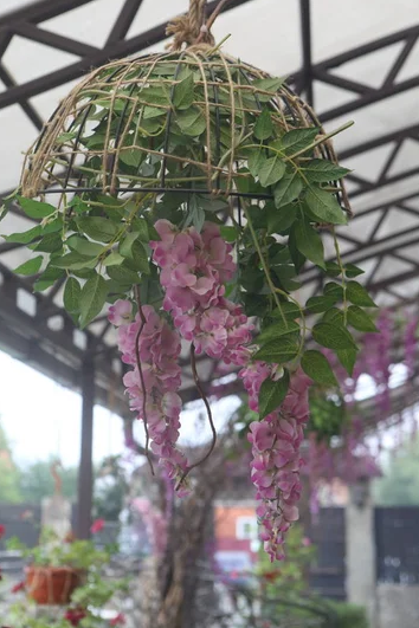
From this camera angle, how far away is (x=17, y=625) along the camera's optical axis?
4.26 metres

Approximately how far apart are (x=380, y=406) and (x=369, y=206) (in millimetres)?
3421

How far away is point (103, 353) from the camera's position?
6.13 meters

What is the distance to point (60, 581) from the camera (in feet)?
14.1

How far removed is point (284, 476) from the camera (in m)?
1.13

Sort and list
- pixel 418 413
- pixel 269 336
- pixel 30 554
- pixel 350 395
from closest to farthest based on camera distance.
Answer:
pixel 269 336 < pixel 30 554 < pixel 350 395 < pixel 418 413

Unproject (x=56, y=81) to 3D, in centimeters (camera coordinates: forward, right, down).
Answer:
(311, -53, -80)

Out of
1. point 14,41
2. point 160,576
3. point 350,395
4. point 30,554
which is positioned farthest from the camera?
point 350,395

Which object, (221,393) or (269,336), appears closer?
(269,336)

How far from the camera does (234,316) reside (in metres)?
1.10

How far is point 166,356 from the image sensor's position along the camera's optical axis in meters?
1.15

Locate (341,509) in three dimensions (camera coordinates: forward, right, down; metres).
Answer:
(14.32, 2.08, 3.07)

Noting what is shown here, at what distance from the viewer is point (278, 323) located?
1070 mm

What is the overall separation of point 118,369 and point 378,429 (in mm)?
5651

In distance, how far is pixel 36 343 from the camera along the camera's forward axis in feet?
17.6

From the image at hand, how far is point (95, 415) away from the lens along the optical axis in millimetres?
6518

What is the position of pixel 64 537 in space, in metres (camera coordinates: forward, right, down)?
(4.77, -0.76, 1.17)

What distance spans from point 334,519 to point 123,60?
1376 cm

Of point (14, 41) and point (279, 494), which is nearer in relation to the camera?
point (279, 494)

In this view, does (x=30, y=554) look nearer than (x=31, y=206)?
No

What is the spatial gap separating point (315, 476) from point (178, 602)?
384 centimetres

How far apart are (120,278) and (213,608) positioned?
6.69 metres

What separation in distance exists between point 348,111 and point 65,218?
3236 mm
